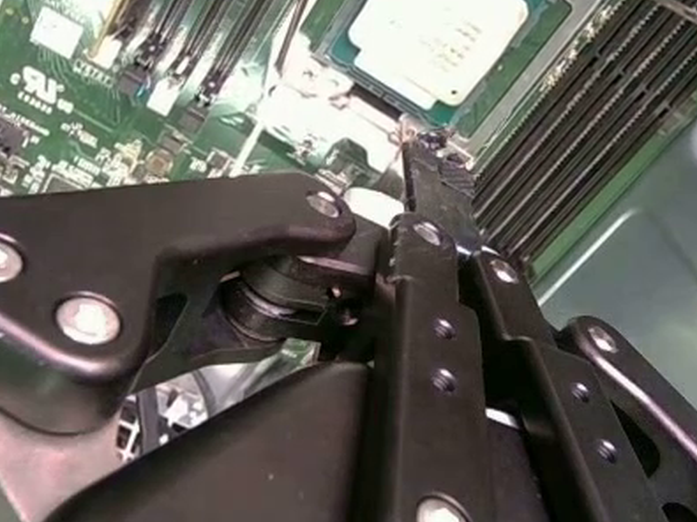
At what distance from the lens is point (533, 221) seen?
0.797ft

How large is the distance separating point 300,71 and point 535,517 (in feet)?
0.529

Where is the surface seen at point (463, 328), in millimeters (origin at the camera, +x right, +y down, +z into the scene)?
(17, 10, 101)

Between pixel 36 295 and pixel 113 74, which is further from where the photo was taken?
pixel 113 74

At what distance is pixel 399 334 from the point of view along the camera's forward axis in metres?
0.093

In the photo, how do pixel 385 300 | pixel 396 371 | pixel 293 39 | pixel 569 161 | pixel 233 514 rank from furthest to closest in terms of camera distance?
pixel 569 161 > pixel 293 39 > pixel 385 300 > pixel 396 371 > pixel 233 514

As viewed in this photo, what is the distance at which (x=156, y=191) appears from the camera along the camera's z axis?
0.324 feet

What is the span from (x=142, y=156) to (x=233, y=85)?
42mm

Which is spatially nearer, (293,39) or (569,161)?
(293,39)

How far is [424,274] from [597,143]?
140 mm

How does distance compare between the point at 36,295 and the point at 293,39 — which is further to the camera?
the point at 293,39

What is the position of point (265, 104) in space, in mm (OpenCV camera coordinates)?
(-27, -51, 225)

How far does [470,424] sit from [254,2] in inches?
6.32

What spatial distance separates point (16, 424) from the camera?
0.070 metres

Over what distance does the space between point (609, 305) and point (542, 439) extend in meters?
0.145

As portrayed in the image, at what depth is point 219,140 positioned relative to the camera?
0.762 ft

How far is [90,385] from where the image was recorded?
0.226ft

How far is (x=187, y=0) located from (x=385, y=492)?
17.6cm

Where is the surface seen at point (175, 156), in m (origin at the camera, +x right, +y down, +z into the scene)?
(-0.058, -0.035, 0.236)

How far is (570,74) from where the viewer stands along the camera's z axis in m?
0.215

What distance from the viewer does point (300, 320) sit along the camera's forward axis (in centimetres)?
11.6

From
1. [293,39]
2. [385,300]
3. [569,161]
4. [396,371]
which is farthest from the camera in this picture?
[569,161]

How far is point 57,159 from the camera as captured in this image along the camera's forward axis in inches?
9.36
